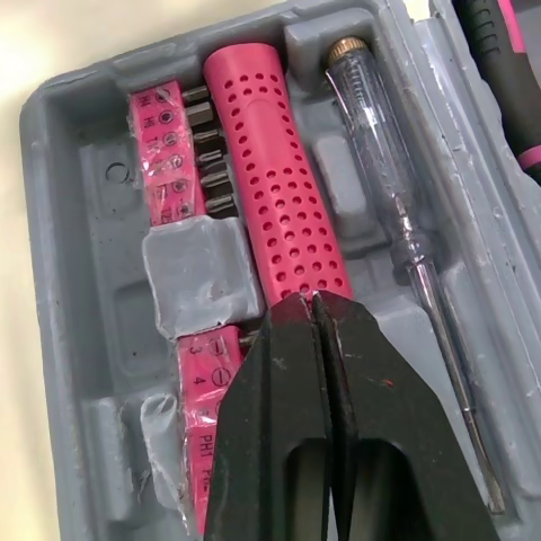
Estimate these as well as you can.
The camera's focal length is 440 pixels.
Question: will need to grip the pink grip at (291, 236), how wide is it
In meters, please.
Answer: around 0.020 meters

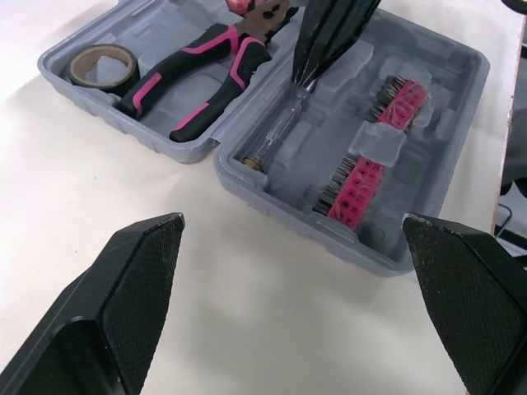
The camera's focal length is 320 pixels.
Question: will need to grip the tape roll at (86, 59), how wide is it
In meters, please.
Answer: around 0.043 meters

